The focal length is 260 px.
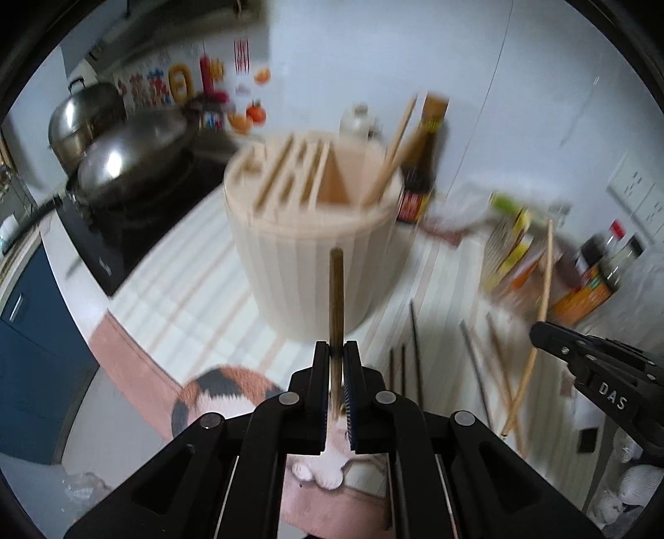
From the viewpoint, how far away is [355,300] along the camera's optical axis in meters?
0.255

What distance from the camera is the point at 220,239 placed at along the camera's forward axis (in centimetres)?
41.0

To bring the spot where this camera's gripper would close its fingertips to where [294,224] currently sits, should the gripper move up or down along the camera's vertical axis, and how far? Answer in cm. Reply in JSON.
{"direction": "up", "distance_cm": 7.1}

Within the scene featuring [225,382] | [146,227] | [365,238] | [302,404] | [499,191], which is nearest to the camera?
[302,404]

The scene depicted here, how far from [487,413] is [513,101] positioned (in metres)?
0.462

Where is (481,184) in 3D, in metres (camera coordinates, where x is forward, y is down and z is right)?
(0.366, -0.170, 0.257)

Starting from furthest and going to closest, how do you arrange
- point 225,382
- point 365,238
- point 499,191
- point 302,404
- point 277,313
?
point 499,191
point 225,382
point 277,313
point 365,238
point 302,404

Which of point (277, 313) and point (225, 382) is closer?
point (277, 313)

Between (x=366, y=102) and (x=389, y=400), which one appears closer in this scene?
(x=389, y=400)

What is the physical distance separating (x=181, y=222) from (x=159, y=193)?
78 mm

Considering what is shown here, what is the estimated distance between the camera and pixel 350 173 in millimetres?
233

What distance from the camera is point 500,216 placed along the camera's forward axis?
0.338 m

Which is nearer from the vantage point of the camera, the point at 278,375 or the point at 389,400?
the point at 389,400

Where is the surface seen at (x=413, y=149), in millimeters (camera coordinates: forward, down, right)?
(342, -205, 123)

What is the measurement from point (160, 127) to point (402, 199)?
510 mm

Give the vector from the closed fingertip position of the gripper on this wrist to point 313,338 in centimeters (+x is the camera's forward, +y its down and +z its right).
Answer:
(17.1, 3.4, -2.5)

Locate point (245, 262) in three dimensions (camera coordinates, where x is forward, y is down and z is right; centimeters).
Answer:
(21.1, -1.7, -7.6)

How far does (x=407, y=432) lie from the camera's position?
0.058 m

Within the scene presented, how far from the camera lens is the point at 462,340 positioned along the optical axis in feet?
1.108

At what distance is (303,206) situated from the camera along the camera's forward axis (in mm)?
167

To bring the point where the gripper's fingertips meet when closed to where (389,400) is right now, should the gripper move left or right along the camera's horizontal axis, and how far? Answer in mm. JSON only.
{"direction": "right", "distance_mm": 18}

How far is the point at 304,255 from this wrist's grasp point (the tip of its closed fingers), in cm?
6.9

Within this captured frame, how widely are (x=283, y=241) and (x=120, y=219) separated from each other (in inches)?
20.13

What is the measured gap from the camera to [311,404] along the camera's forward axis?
0.074 metres

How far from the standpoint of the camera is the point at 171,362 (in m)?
0.289

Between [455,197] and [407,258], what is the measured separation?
6.02 inches

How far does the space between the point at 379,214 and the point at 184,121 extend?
0.516 m
